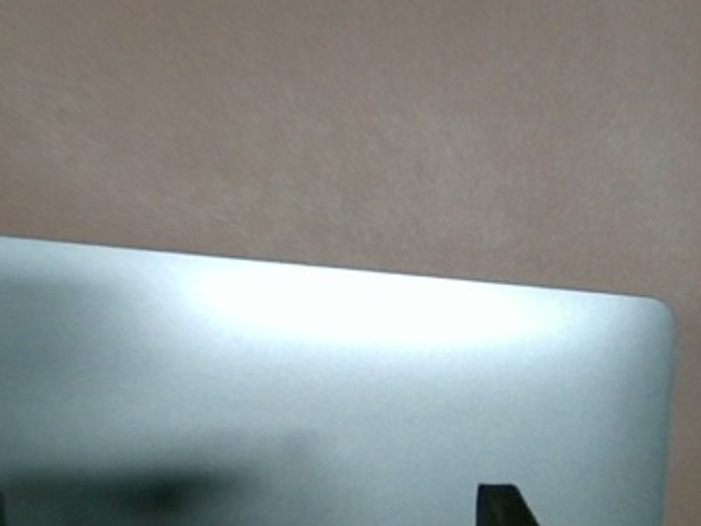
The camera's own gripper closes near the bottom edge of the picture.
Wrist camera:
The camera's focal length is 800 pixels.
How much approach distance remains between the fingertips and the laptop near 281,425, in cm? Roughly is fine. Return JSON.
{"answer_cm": 7}
